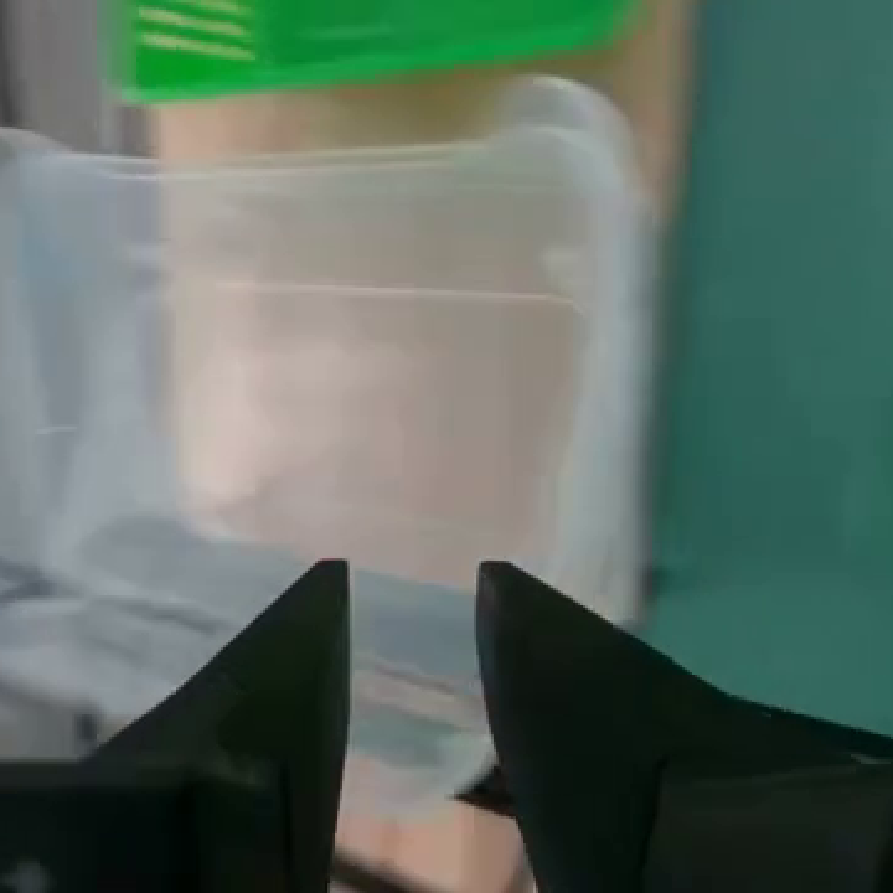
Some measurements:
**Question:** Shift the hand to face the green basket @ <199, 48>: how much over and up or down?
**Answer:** Left by 5.7 cm, up by 9.1 cm

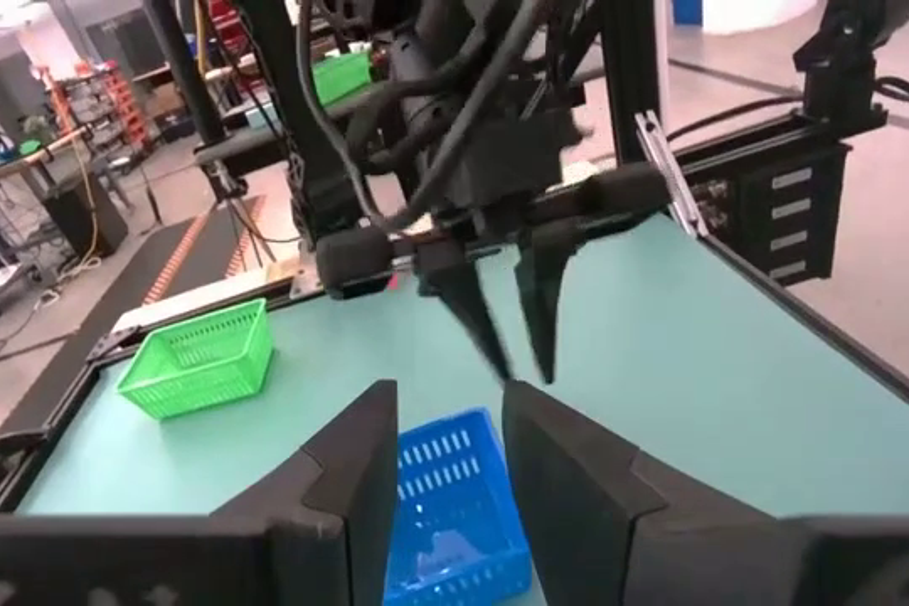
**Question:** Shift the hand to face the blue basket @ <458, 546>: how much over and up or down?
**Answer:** Right by 2.6 cm, down by 21.2 cm

